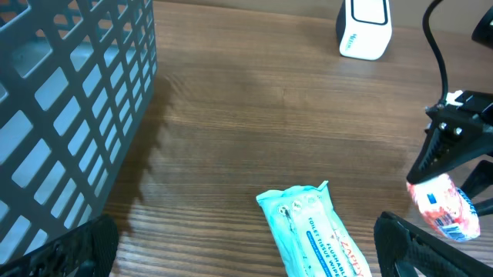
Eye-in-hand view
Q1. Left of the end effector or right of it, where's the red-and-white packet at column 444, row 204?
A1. Easy: right.

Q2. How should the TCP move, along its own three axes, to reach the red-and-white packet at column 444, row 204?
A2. You'd move 7.2 inches right, 3.3 inches down and 4.3 inches forward.

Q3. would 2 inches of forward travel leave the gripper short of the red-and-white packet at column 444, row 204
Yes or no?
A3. yes

